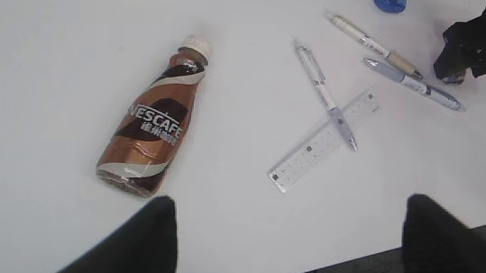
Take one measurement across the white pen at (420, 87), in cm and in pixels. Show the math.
Actual span ≈ 14.8 cm
Edges: (364, 59), (464, 109)
Apparent span = √((464 − 364)² + (109 − 59)²) = 112 px
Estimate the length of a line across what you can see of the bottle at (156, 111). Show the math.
Actual span ≈ 5.2 cm
Edges: (135, 100), (187, 127)
Apparent span = √((187 − 135)² + (127 − 100)²) = 59 px
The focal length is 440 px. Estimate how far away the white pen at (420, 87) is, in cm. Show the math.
Distance = focal length × actual span ÷ apparent span = 440 × 14.8 ÷ 112 = 58.1 cm
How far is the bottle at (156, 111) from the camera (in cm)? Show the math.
Distance = focal length × actual span ÷ apparent span = 440 × 5.2 ÷ 59 = 38.8 cm
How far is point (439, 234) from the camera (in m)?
0.10
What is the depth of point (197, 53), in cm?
44.7
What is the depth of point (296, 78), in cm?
51.6
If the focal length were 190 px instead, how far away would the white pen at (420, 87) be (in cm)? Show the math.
Distance = focal length × actual span ÷ apparent span = 190 × 14.8 ÷ 112 = 25.1 cm
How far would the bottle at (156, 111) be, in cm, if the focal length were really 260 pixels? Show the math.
Distance = focal length × actual span ÷ apparent span = 260 × 5.2 ÷ 59 = 22.9 cm
